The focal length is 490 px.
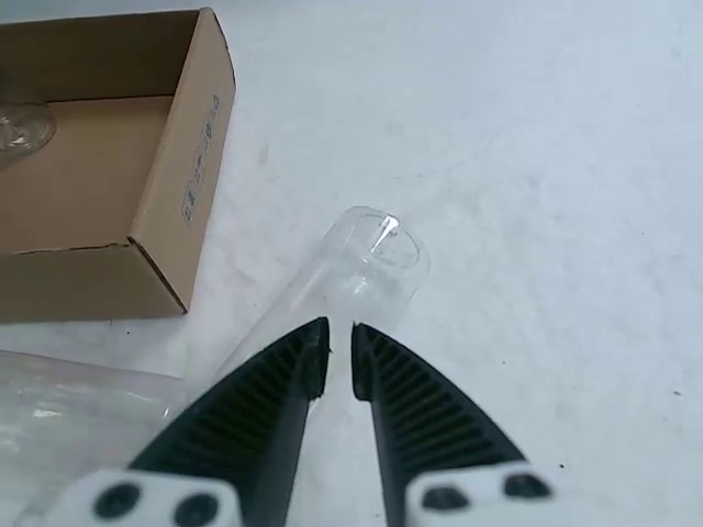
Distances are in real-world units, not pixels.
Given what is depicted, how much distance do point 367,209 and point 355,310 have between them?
0.195 feet

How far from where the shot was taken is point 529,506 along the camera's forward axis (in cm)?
7.3

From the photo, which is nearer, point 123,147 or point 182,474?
point 182,474

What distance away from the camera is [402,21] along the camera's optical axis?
1.143 feet

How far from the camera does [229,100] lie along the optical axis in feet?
0.953

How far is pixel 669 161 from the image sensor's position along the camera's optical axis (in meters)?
0.261

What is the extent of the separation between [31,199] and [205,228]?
100mm

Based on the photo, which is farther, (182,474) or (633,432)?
(633,432)

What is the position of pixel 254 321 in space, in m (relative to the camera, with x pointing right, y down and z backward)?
(-0.048, 0.025, -0.218)

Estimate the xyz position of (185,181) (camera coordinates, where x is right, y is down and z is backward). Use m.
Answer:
(-0.079, -0.037, -0.221)

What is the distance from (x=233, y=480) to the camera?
0.262ft

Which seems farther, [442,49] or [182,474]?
[442,49]

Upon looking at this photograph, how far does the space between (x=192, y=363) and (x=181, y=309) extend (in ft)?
0.083

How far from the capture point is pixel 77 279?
19.2 centimetres

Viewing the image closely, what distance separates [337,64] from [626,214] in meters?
0.197

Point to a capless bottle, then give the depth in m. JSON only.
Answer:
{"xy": [368, 260], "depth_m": 0.231}

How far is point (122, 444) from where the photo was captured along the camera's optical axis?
189 mm

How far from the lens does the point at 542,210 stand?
0.246m
